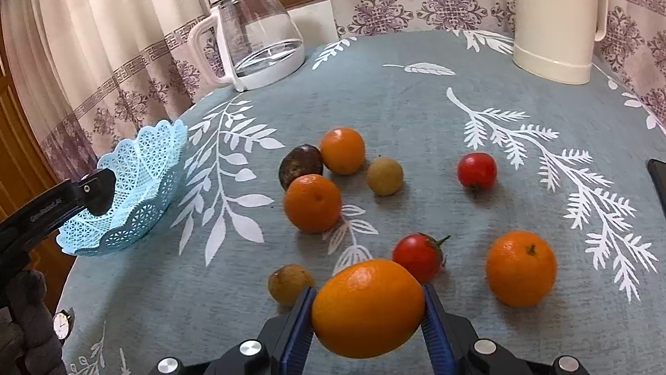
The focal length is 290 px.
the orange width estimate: 4.2cm.
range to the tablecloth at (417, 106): 28.4cm.
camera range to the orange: 9.4cm.
